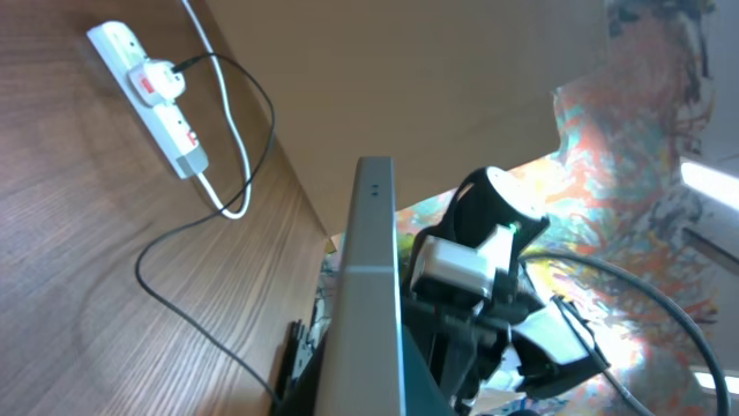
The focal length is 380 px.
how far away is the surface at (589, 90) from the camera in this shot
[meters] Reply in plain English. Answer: Measured from the camera, the surface at (589, 90) is 2.290 m away.
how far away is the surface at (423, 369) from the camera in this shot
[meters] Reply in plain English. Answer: Measured from the camera, the surface at (423, 369) is 0.069 m away.
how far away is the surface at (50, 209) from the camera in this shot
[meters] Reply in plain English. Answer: Measured from the camera, the surface at (50, 209) is 0.325 m away.
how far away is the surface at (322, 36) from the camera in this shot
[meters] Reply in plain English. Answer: Measured from the camera, the surface at (322, 36) is 0.816 m away.
